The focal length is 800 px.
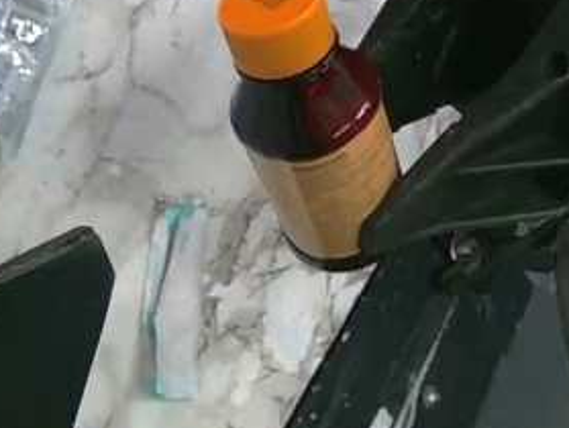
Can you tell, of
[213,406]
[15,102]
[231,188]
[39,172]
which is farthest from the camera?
[231,188]

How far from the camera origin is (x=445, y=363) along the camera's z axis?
49.8 cm

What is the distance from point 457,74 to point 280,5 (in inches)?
4.78

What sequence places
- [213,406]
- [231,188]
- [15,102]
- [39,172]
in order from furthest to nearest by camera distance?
1. [231,188]
2. [213,406]
3. [39,172]
4. [15,102]

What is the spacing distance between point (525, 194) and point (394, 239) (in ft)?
0.173

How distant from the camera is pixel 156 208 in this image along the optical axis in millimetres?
382

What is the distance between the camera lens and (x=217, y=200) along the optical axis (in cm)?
40.5

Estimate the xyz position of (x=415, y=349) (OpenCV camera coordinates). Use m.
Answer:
(0.079, 0.081, 0.484)

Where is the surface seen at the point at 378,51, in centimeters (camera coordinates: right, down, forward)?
(3.2, -5.6, 27.0)

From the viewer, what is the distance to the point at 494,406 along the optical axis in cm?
52.3

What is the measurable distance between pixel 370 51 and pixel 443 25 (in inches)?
1.27

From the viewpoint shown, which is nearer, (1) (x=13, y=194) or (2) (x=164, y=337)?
(1) (x=13, y=194)

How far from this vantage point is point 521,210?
0.887ft

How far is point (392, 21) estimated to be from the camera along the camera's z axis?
0.880 ft

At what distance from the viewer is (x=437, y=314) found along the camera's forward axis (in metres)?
0.501

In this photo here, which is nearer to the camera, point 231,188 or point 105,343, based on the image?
point 105,343

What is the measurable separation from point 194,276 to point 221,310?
2.5 cm

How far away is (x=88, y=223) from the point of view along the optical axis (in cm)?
35.9

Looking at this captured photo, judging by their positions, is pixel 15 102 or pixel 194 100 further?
pixel 194 100

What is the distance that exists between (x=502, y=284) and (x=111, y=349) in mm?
298

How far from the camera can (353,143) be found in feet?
0.731

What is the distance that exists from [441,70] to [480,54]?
16 mm

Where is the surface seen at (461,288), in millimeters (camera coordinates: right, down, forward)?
(116, 48, 518)
